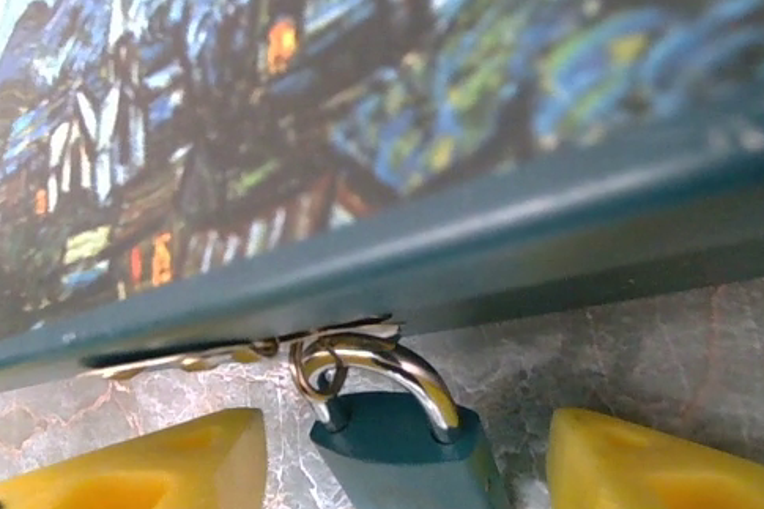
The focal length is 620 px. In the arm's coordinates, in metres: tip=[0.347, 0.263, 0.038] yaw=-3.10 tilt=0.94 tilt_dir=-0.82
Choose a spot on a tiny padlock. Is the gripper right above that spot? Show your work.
Tiny padlock: pixel (408, 454)
Spot straight below the gripper: (409, 437)
Gap right in the picture ≈ 0.002 m
Gap up in the picture ≈ -0.002 m
Picture right, in the arm's axes = (cos(yaw), sin(yaw)) = (cos(-3.10), sin(-3.10)) = (-0.999, -0.042)
Picture up, in the arm's axes = (-sin(yaw), cos(yaw)) = (0.042, -0.999)
Move = gap right × picture right + gap up × picture up = 0.002 × (-0.999, -0.042) + (-0.002) × (0.042, -0.999) = (-0.002, 0.002) m
Goal = tip + move = (0.347, 0.263) + (-0.002, 0.002) = (0.345, 0.265) m
Length of the move = √((-0.002)² + 0.002²) = 0.003 m
Lined up (within 0.02 m)? 0.003 < 0.02, so yes
